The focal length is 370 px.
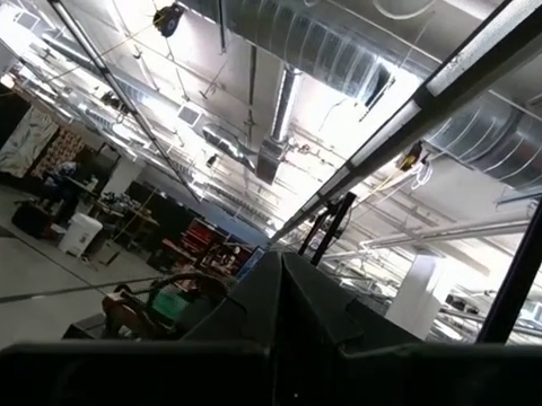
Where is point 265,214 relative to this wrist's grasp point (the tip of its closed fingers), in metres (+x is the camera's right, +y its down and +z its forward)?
(-0.085, 0.151, 5.141)

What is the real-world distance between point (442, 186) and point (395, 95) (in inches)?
61.20

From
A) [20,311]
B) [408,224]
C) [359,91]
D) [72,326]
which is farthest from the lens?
[408,224]

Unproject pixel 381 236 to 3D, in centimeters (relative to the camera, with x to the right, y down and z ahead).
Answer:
(146.6, 44.8, 498.6)

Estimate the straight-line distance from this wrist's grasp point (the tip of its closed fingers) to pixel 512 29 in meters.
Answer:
1.419

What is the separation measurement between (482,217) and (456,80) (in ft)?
8.433

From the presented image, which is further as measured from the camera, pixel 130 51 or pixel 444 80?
pixel 130 51

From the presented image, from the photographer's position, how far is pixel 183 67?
4.057m

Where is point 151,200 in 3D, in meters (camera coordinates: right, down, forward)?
(-1.710, -0.040, 5.157)

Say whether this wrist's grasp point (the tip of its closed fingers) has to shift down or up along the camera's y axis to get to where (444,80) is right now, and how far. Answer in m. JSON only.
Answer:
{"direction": "up", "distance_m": 0.532}

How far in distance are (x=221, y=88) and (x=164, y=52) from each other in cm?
72.2

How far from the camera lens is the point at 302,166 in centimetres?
443.0

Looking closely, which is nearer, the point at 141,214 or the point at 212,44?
the point at 212,44

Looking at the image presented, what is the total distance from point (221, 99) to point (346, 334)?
4517mm

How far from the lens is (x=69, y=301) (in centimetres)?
343.4

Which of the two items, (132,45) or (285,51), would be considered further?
(132,45)

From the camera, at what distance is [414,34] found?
200.6 cm

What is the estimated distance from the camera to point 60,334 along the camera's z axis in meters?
2.805

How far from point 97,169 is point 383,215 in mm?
3957

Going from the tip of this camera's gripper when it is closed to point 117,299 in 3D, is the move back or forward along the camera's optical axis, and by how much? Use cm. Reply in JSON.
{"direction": "forward", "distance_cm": 154.8}

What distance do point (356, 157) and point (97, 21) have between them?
3.221 m

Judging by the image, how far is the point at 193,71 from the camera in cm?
405.4

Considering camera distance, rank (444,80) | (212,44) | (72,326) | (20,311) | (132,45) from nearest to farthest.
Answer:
(444,80)
(72,326)
(20,311)
(212,44)
(132,45)

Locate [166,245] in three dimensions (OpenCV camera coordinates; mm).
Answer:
(-1470, 595, 5061)

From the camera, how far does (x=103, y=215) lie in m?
5.029

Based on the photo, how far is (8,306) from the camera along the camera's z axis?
2753 mm

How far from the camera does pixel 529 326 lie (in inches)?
156.84
